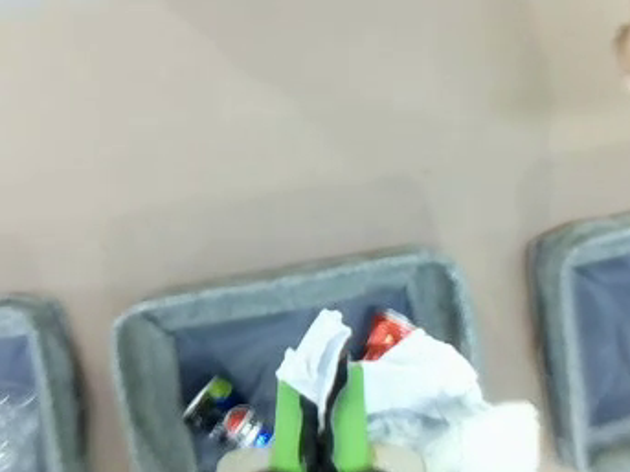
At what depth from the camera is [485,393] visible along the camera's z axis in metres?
0.597

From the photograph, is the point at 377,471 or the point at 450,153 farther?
the point at 450,153

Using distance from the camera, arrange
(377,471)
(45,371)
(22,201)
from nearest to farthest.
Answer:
(377,471), (45,371), (22,201)

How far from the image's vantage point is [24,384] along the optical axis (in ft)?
1.919

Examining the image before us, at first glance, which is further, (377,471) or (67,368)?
(67,368)

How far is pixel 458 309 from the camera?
0.528 meters

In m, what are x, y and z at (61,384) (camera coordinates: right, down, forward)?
(-0.221, 0.131, 0.546)

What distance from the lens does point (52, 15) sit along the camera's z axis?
58.5 cm

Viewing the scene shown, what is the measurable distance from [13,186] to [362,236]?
1.087 ft

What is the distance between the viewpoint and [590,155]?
0.596 metres

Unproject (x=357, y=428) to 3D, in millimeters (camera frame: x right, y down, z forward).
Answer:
(9, 38, 129)

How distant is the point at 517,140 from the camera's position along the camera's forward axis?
59.5cm

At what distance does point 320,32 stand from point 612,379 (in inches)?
16.88

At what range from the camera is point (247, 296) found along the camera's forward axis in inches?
22.93

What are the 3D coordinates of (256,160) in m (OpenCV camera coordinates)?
(-0.052, -0.067, 0.592)

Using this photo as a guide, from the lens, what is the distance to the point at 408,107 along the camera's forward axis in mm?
593

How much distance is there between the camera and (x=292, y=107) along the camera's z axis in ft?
1.939

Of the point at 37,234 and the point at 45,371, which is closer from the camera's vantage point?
the point at 45,371

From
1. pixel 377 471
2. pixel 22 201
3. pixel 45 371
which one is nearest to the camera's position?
pixel 377 471

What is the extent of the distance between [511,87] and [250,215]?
0.883ft

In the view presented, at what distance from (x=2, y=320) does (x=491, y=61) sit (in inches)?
20.32

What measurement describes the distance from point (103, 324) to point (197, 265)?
0.105 meters

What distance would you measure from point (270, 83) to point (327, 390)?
485 millimetres
